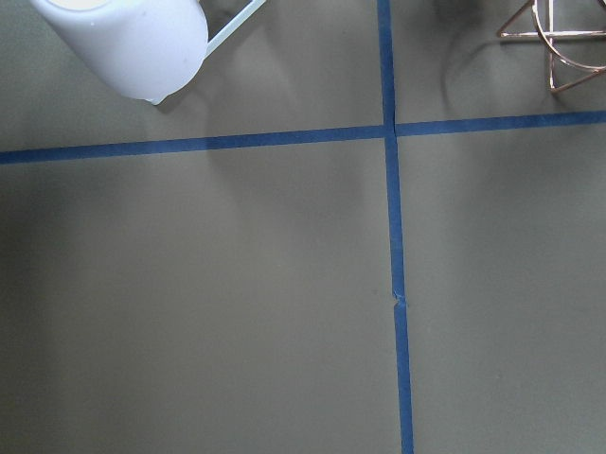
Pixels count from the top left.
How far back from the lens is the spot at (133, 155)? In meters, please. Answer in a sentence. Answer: In camera coordinates, the spot at (133, 155) has a depth of 0.350 meters.
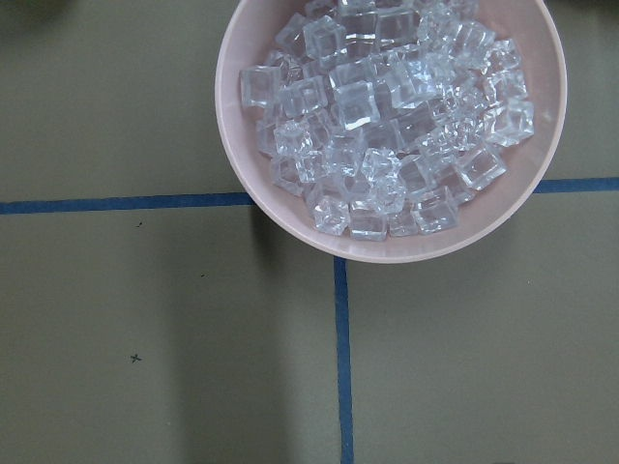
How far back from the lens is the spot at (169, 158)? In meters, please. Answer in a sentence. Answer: In camera coordinates, the spot at (169, 158) has a depth of 0.361 meters.
